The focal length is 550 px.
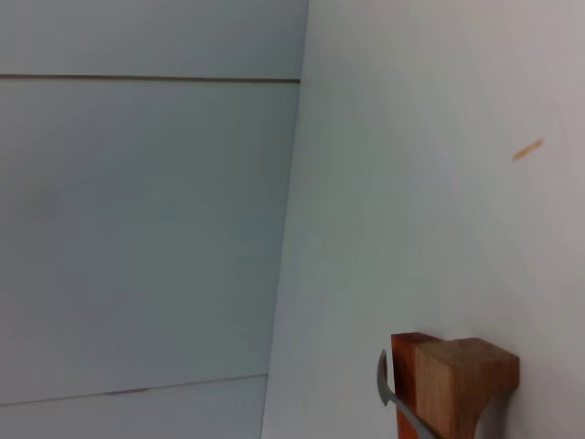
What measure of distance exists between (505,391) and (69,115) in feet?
1.335

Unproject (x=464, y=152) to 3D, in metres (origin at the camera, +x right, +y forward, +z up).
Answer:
(0.072, 0.242, 0.030)

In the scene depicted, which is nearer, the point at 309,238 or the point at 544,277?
the point at 544,277

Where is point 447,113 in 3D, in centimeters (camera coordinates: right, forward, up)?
(6.8, 25.6, 4.9)

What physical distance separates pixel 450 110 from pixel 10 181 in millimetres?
403

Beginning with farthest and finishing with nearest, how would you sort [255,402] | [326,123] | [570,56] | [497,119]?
[255,402] → [326,123] → [497,119] → [570,56]

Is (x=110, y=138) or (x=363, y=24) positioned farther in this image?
(x=110, y=138)

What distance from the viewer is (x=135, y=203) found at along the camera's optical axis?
1.758 ft

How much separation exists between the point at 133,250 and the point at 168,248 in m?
0.034

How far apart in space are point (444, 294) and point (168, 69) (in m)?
0.320

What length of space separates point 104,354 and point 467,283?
0.507m

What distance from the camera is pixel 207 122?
507 mm

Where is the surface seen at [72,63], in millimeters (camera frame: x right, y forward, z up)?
(-182, 451, 127)

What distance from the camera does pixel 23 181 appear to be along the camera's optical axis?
19.54 inches

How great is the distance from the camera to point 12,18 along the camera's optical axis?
0.421 m

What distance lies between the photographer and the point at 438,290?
0.269 metres

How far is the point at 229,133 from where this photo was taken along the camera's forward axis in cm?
51.9

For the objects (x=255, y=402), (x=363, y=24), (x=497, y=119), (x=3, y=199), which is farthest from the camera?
(x=255, y=402)

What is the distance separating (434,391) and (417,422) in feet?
0.069

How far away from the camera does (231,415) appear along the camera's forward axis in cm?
75.6

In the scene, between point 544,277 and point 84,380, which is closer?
point 544,277

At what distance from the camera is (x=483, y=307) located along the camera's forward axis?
9.13 inches

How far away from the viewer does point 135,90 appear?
475 mm
